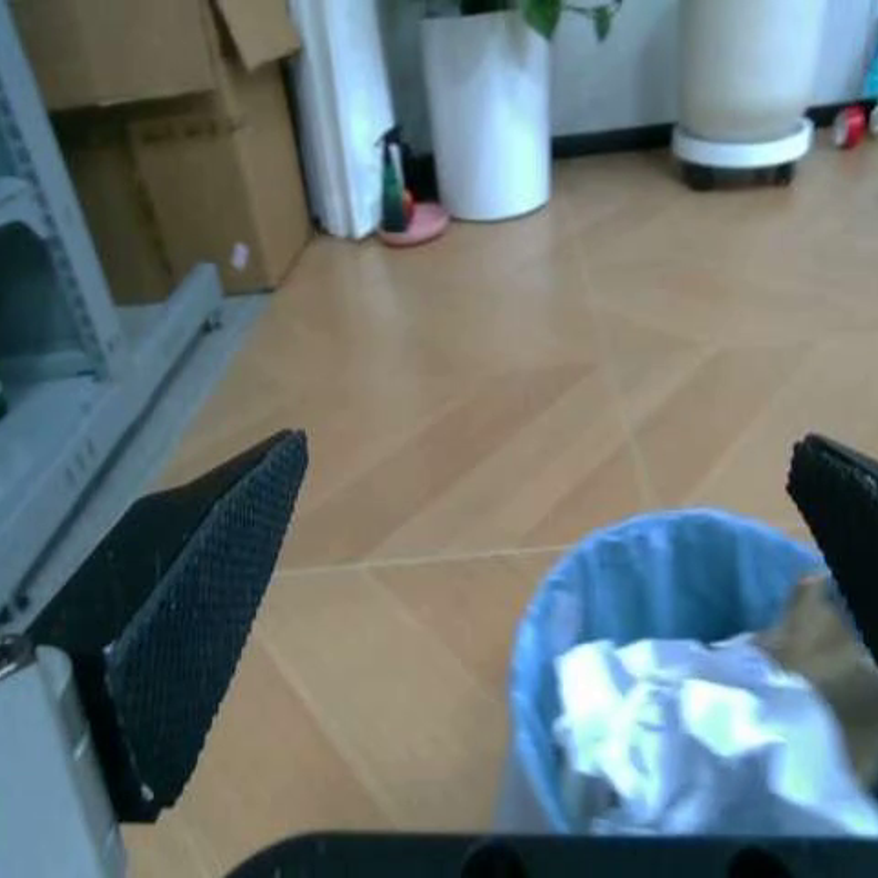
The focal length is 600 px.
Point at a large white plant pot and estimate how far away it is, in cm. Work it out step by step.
Position in the image: (487, 63)
Endpoints: (431, 121), (550, 112)
Size in pixels = √((550 − 431)² + (121 − 112)²) = 119 px
Real size ≈ 34.0 cm
Distance = focal length × real size ÷ size in pixels = 600 × 34.0 ÷ 119 = 171.4 cm
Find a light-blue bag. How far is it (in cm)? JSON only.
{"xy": [701, 575], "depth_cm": 43.5}
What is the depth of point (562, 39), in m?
2.03
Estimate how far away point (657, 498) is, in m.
0.84
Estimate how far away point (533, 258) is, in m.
1.52
